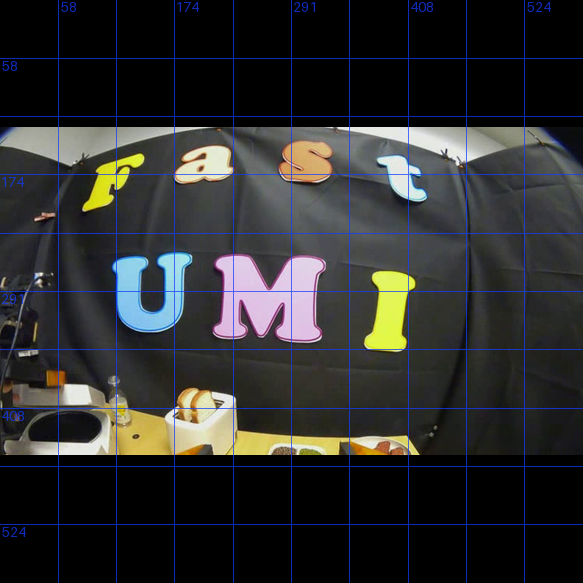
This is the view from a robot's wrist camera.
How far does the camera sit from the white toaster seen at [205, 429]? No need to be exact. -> 45 centimeters
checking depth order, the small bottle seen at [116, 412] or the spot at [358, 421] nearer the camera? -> the small bottle seen at [116, 412]
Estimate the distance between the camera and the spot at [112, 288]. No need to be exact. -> 78 centimeters
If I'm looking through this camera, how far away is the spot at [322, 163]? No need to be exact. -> 83 centimeters
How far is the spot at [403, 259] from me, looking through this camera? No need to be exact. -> 80 centimeters
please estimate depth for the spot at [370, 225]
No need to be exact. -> 81 centimeters
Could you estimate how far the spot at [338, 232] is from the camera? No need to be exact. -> 81 centimeters
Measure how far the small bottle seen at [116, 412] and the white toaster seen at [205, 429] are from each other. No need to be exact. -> 38 centimeters
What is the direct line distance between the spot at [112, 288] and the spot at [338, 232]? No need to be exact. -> 85 centimeters
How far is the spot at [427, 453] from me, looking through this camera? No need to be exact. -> 72 centimeters
